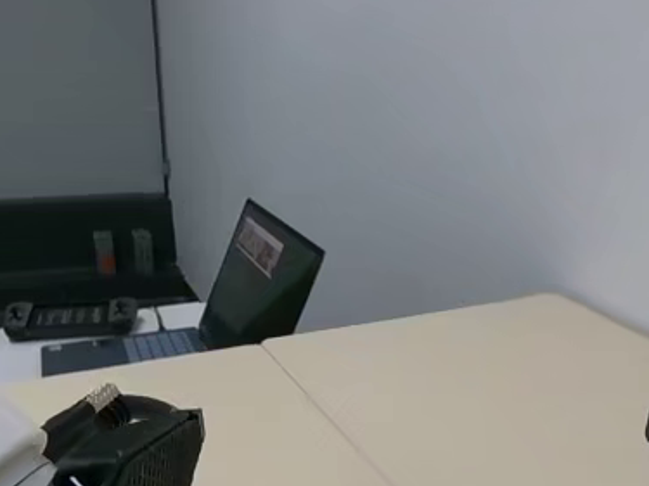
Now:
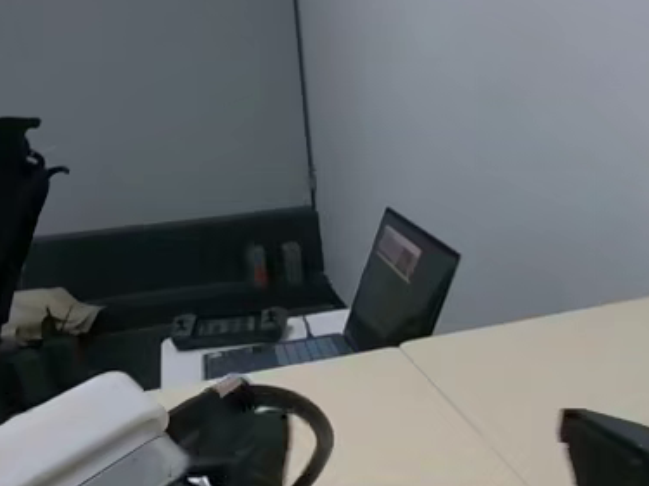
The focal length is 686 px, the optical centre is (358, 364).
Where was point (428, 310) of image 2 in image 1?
[289, 307]
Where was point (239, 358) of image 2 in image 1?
[83, 352]
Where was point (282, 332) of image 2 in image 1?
[132, 325]
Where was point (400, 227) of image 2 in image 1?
[262, 220]
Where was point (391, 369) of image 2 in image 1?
[255, 368]
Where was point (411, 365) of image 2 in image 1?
[274, 364]
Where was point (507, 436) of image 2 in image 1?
[376, 439]
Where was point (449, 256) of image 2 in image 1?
[312, 252]
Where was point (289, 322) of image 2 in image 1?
[140, 314]
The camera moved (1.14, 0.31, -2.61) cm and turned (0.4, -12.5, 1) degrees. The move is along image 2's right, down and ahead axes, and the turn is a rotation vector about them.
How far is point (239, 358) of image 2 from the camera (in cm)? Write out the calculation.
Same point in image 1: (83, 352)
Lens distortion: small
Corrected for the turn = (83, 352) rotated by (-0.4, 12.5, -1) degrees = (245, 361)
Parallax in x = 245 − 239 = 6 px, too small to triangulate
Estimated depth ≈ 104.1 cm
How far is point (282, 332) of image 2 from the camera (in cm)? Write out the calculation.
Same point in image 1: (132, 325)
Lens distortion: small
Corrected for the turn = (132, 325) rotated by (-0.4, 12.5, -1) degrees = (289, 334)
Parallax in x = 289 − 282 = 7 px, too small to triangulate
Estimated depth ≈ 109.8 cm
